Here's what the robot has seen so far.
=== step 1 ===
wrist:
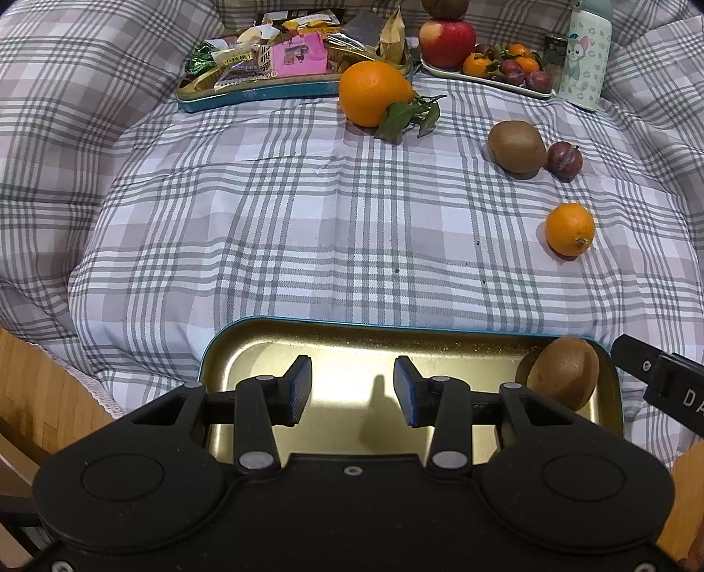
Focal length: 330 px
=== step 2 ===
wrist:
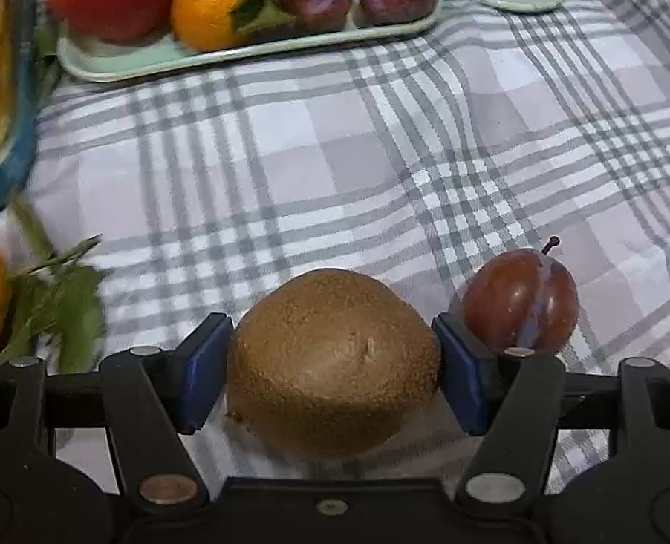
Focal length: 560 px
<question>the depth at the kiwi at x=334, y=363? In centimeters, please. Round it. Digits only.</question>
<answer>12</answer>
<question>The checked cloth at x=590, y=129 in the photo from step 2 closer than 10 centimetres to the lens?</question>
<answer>no</answer>
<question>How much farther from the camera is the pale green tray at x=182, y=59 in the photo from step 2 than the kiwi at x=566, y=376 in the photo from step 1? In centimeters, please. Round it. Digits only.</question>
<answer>5</answer>
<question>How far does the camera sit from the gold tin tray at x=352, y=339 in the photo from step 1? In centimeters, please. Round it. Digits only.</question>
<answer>22</answer>
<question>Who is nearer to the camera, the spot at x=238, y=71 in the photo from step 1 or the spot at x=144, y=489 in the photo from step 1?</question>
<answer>spot at x=144, y=489 in the photo from step 1</answer>
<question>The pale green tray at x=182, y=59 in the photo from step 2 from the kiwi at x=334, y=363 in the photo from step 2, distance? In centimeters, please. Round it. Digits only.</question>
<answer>16</answer>
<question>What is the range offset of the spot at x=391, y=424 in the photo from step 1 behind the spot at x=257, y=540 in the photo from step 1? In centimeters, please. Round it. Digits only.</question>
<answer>16</answer>
